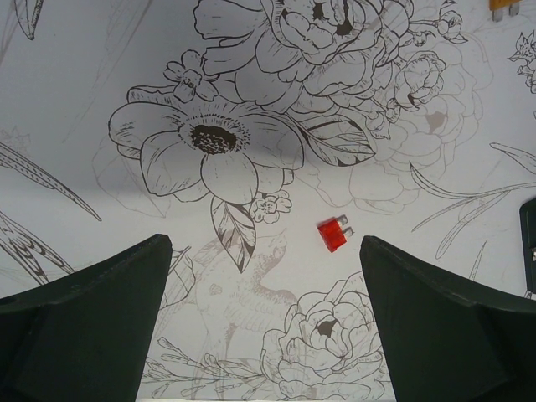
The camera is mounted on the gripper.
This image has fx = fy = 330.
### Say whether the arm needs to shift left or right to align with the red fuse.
right

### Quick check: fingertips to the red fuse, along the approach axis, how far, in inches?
1.3 inches

